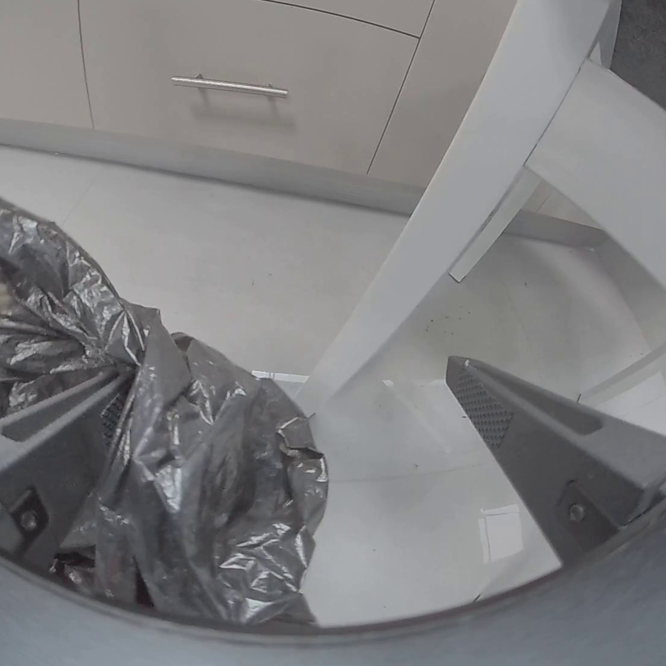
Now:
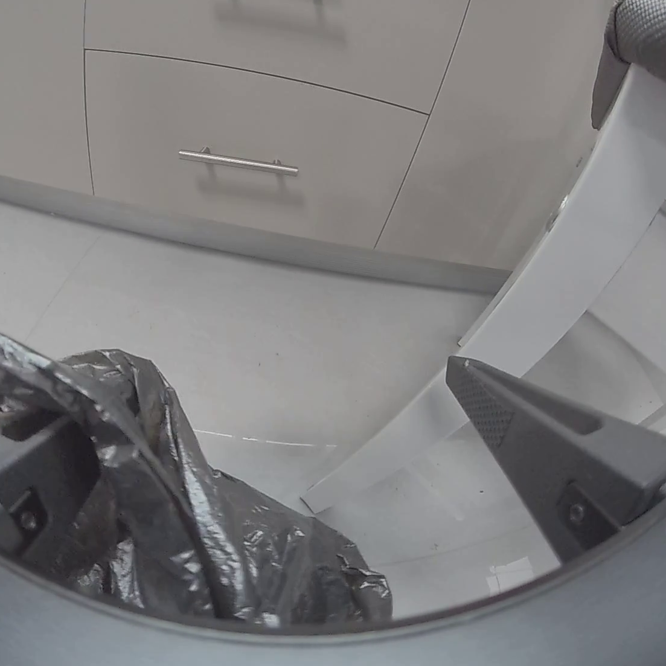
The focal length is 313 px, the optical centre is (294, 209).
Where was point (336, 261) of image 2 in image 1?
[332, 189]
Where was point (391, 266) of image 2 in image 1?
[386, 195]
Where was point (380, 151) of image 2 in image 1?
[371, 74]
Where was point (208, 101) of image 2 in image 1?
[199, 28]
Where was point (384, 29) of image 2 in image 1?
out of view
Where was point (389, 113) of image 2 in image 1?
[378, 36]
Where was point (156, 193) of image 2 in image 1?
[153, 122]
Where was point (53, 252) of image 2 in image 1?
[58, 188]
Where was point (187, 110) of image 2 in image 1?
[179, 37]
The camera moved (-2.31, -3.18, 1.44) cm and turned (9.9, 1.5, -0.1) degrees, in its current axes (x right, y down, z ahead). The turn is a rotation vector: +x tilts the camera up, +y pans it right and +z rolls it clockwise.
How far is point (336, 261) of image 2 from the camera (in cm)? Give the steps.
Match in image 1: (332, 189)
Lens distortion: small
With the camera's turn undone = (332, 189) rotated by (-9.9, -1.5, 0.1) degrees = (324, 243)
Shift in y = 243 - 261 = -18 px
Pixels from centre = 243 - 209 = 34 px
Depth = (focal length * move down - pixels from centre * move ahead) / shift = (313 * (-3.18) - 34 * 1.44) / (-18) = (-995.34 - 48.96) / (-18) = -1044.3 / (-18) = 58.0 cm
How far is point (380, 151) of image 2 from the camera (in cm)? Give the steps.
Match in image 1: (371, 74)
Lens distortion: too large to triangulate
Estimated depth: about 40.3 cm
